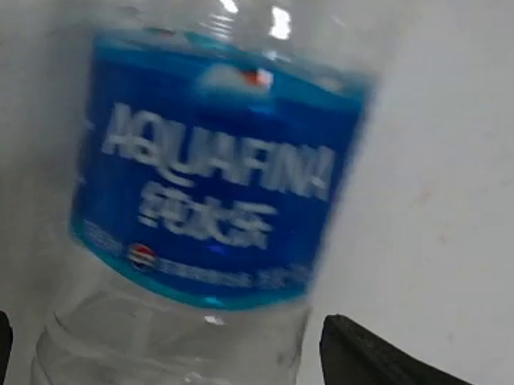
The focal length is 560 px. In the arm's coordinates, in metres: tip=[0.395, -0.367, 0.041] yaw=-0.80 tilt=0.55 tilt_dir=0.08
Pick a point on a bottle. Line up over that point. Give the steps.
Bottle: pixel (211, 67)
Spot straight below the gripper: (149, 306)
Gap right in the image ≈ 0.006 m
Gap up in the image ≈ 0.068 m
Image right, in the arm's axes = (cos(yaw), sin(yaw)) = (cos(-0.80), sin(-0.80)) = (0.697, -0.717)
Image up, in the arm's axes = (-sin(yaw), cos(yaw)) = (0.717, 0.697)
Move = gap right · image right + gap up · image up = 0.006 · (0.697, -0.717) + 0.068 · (0.717, 0.697) = (0.053, 0.043) m
Goal = tip + move = (0.395, -0.367) + (0.053, 0.043) = (0.448, -0.324) m
Length of the move = √(0.053² + 0.043²) = 0.068 m
Lined up before moving (within 0.02 m)? 0.068 ≥ 0.02, so no
